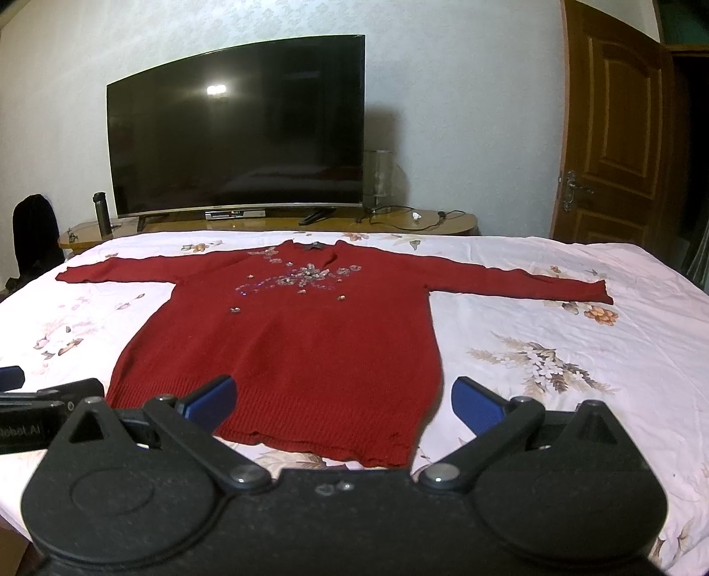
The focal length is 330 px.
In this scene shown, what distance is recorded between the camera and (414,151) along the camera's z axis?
1381mm

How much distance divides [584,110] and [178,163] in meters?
1.867

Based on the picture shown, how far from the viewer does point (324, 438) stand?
28.2 centimetres

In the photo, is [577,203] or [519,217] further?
[519,217]

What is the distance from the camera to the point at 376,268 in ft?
2.104

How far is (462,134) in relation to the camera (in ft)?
4.309

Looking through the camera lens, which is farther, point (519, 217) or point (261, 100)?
point (519, 217)

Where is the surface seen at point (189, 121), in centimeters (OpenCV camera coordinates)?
(-67.4, -76.7, 111.0)

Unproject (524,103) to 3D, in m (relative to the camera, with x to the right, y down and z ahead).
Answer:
(0.832, -0.953, 1.186)

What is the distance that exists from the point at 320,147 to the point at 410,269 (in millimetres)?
790

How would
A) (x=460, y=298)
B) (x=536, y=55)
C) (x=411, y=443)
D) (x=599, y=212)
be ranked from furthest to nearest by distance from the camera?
(x=599, y=212)
(x=536, y=55)
(x=460, y=298)
(x=411, y=443)

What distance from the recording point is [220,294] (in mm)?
530

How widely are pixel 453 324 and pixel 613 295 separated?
44.0cm

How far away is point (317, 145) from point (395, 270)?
2.599ft

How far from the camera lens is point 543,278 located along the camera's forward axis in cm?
61.6

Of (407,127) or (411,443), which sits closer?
(411,443)

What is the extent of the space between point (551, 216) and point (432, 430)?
1616mm

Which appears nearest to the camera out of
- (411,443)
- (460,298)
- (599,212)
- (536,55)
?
(411,443)

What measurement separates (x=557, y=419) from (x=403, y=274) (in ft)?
1.761

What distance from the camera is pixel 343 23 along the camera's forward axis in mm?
1093

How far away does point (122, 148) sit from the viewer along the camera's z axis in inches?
45.44

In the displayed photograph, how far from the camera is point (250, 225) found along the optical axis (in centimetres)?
125.9

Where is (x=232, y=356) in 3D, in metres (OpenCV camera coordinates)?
(-0.145, 0.065, 0.386)
